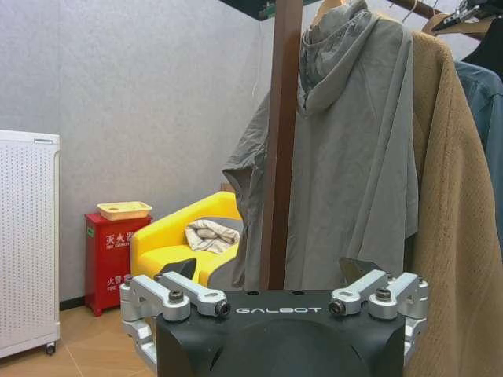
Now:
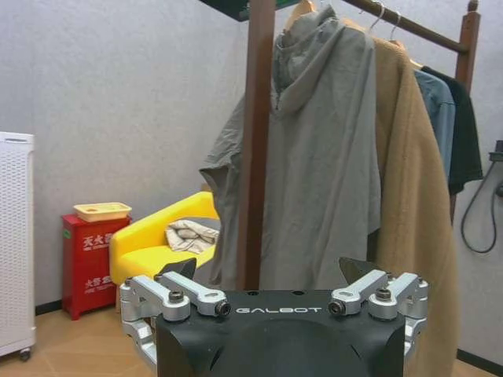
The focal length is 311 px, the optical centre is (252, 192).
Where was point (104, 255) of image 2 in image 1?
[125, 254]
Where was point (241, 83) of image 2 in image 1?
[261, 83]
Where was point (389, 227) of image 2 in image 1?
[427, 232]
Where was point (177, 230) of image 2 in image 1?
[196, 230]
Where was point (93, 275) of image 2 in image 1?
[114, 273]
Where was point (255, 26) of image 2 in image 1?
[281, 23]
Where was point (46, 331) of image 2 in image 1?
[70, 327]
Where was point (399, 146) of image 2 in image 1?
[438, 145]
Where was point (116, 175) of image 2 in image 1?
[138, 175]
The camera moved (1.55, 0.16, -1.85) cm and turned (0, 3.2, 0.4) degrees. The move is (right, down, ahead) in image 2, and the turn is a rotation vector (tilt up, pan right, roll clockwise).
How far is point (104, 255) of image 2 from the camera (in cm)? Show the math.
Same point in image 1: (125, 254)
Lens distortion: small
With the camera's turn undone = (125, 254) rotated by (0, -3.2, -0.4) degrees = (105, 257)
Shift in y = 257 - 255 = 2 px, too small to triangulate
Estimated depth ≈ 177.5 cm
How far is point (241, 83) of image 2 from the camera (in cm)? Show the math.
Same point in image 1: (261, 83)
Lens distortion: small
With the camera's turn undone = (261, 83) rotated by (0, -3.2, -0.4) degrees = (243, 83)
Shift in x = 243 - 241 = 2 px, too small to triangulate
Estimated depth ≈ 270.4 cm
